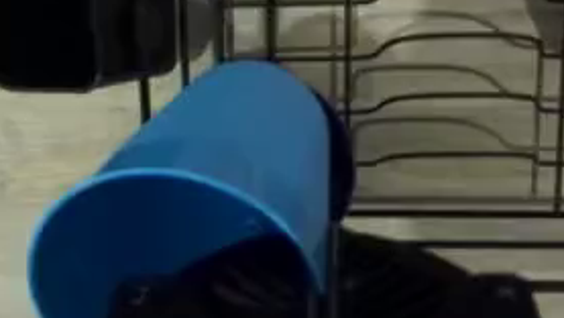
<question>Along the viewing direction, how far away is pixel (339, 60) (cm)?</question>
<answer>38.9 cm</answer>
<question>Estimate how far from the lens pixel (532, 137) is. (in cm)</question>
<answer>39.2 cm</answer>
<question>Guess how far pixel (398, 119) is from the lens. (in cm)</question>
<answer>39.6 cm</answer>
<question>What's the distance to pixel (1, 223) from the camera position (cm)?</question>
<answer>42.3 cm</answer>
<question>If you measured straight from pixel (465, 31) to pixel (398, 119) with a ruler, what would you get (cm)?</question>
<answer>5.7 cm</answer>
